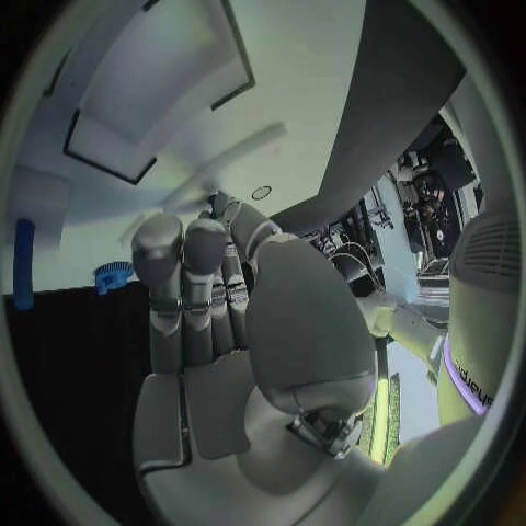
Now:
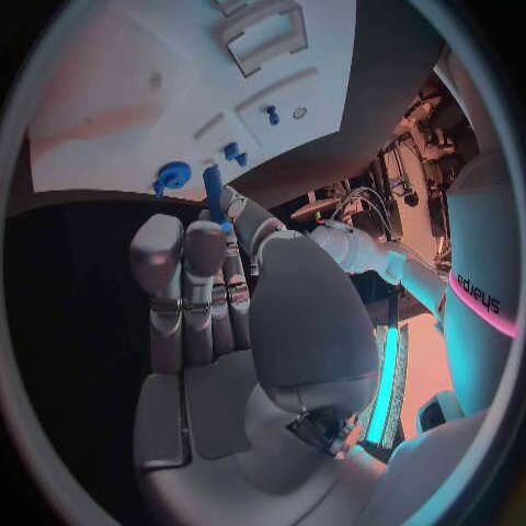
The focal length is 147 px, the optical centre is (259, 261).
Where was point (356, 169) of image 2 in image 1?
[336, 215]
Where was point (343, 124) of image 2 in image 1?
[323, 186]
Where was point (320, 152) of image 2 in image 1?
[295, 216]
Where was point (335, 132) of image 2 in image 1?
[312, 197]
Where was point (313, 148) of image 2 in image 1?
[286, 215]
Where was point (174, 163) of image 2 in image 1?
[112, 268]
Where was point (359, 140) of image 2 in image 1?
[341, 195]
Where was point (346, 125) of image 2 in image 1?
[327, 186]
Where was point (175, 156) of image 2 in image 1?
[110, 263]
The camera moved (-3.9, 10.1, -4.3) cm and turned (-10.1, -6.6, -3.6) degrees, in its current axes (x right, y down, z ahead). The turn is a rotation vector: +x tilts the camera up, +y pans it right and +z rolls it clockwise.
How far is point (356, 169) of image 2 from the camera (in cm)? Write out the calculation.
Match in image 1: (336, 215)
Lens distortion: too large to triangulate
Depth by eye: about 47.6 cm
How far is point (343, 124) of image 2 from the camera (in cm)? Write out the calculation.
Match in image 1: (323, 186)
Lens distortion: too large to triangulate
Depth by eye: about 22.2 cm
